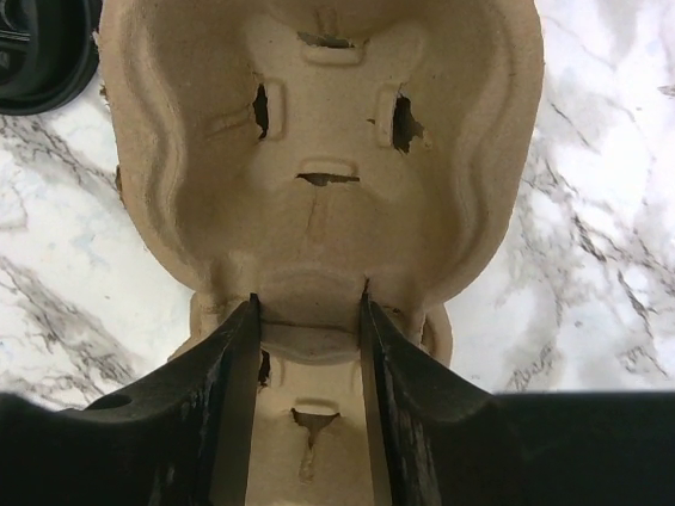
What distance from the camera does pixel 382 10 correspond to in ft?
0.406

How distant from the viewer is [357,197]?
167mm

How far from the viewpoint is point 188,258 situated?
13.9cm

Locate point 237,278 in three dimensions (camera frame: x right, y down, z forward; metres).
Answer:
(-0.032, 0.008, 0.151)

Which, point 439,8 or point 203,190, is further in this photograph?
point 203,190

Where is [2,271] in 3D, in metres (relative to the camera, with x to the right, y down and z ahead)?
(-0.183, 0.010, 0.251)

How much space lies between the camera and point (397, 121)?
162 millimetres

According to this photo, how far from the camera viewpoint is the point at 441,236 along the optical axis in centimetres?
14.5

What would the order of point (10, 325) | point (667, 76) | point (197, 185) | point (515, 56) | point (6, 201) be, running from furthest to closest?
point (10, 325)
point (6, 201)
point (667, 76)
point (197, 185)
point (515, 56)

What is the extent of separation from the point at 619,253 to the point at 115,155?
24.9 centimetres

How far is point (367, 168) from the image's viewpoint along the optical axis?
0.169 meters

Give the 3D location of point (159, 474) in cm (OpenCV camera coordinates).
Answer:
(-2.3, 2.9, 6.0)

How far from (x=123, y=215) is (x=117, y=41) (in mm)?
140

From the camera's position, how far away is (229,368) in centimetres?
9.9

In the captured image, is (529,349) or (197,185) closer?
(197,185)

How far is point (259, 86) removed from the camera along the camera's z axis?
160 mm

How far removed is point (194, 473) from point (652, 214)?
0.763 ft

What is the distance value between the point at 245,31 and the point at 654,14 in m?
0.162

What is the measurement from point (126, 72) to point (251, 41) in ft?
0.158

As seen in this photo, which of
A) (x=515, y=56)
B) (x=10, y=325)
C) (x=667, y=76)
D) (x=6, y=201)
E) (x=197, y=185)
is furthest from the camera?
(x=10, y=325)

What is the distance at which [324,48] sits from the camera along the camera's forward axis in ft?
0.498

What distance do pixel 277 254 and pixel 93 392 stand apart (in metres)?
0.208

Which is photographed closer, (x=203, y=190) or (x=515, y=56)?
(x=515, y=56)
